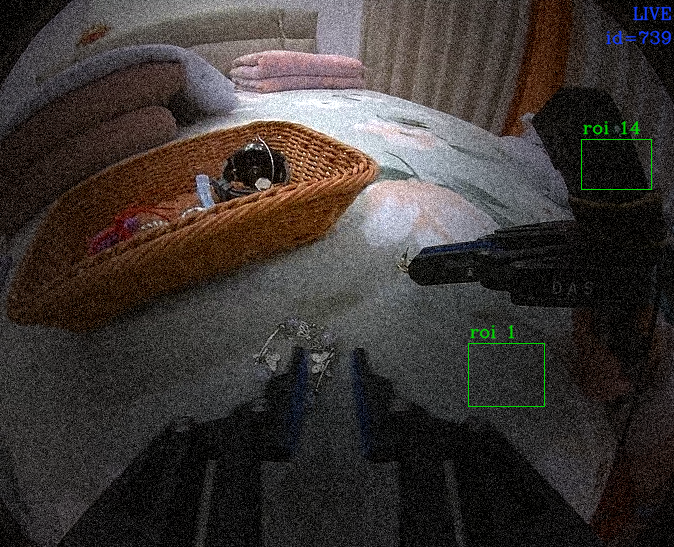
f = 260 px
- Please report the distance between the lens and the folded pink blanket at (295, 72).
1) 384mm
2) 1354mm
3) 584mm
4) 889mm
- 4) 889mm
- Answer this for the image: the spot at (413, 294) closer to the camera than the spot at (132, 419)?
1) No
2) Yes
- 1) No
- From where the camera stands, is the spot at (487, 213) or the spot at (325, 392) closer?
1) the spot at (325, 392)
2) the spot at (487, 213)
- 1) the spot at (325, 392)
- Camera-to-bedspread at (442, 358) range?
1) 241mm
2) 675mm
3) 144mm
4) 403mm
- 3) 144mm
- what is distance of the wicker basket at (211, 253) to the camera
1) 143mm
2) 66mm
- 1) 143mm
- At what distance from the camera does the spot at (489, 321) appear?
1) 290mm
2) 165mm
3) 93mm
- 2) 165mm
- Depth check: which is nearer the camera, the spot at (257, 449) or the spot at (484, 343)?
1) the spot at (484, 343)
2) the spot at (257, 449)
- 2) the spot at (257, 449)
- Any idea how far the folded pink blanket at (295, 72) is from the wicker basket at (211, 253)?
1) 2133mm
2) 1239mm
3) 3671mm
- 2) 1239mm
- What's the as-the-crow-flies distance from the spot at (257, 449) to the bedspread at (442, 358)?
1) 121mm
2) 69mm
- 1) 121mm
